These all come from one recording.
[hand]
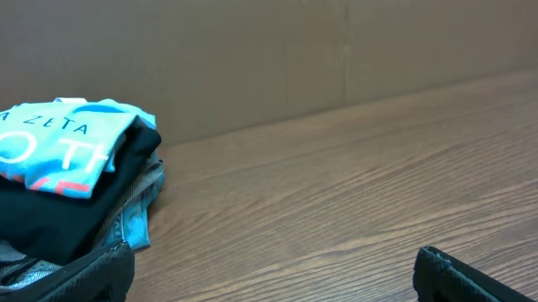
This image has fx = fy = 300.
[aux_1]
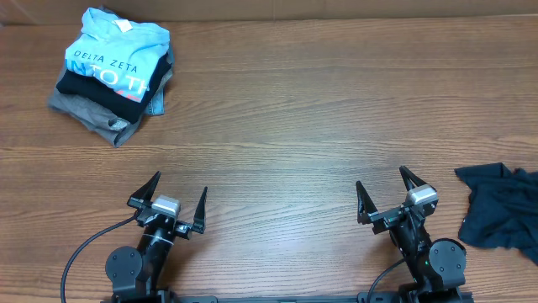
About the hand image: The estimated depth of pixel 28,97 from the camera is 49.7 cm.
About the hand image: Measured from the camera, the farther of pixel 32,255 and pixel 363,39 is pixel 363,39.
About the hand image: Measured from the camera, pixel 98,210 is 29.7 cm away.
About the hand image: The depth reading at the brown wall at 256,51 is 57.6 cm.
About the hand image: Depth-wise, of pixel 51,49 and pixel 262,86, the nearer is pixel 51,49.
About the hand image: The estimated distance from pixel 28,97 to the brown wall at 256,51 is 39.7 cm.
